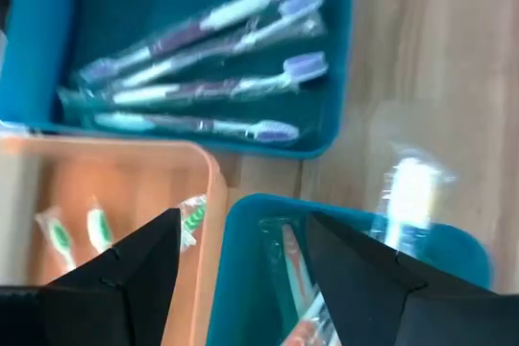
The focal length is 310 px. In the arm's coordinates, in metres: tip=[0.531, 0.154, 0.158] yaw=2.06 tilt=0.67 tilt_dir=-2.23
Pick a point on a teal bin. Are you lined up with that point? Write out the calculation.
Teal bin: at (245, 317)
Going straight down, the gripper lands at: (283, 242)
Gap right in the image ≈ -0.028 m
Gap up in the image ≈ -0.050 m
Image right, in the arm's axes = (cos(yaw), sin(yaw)) = (cos(2.06), sin(2.06)) = (-0.470, 0.883)
Image up, in the arm's axes = (-sin(yaw), cos(yaw)) = (-0.883, -0.470)
Move = gap right × image right + gap up × image up = -0.028 × (-0.470, 0.883) + (-0.050) × (-0.883, -0.470) = (0.057, -0.001) m
Target = tip + move = (0.531, 0.154) + (0.057, -0.001) = (0.588, 0.153) m
Length of the move = √(0.057² + (-0.001)²) = 0.057 m
Lined up (within 0.02 m)? 0.057 ≥ 0.02, so no
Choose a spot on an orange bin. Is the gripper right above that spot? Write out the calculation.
Orange bin: at (140, 176)
Going straight down, the gripper lands at: (283, 242)
Gap right in the image ≈ -0.115 m
Gap up in the image ≈ 0.056 m
Image right, in the arm's axes = (cos(yaw), sin(yaw)) = (cos(2.06), sin(2.06)) = (-0.470, 0.883)
Image up, in the arm's axes = (-sin(yaw), cos(yaw)) = (-0.883, -0.470)
Move = gap right × image right + gap up × image up = -0.115 × (-0.470, 0.883) + 0.056 × (-0.883, -0.470) = (0.005, -0.128) m
Target = tip + move = (0.531, 0.154) + (0.005, -0.128) = (0.536, 0.026) m
Length of the move = √(0.005² + (-0.128)²) = 0.128 m
Lined up (within 0.02 m)? 0.128 ≥ 0.02, so no
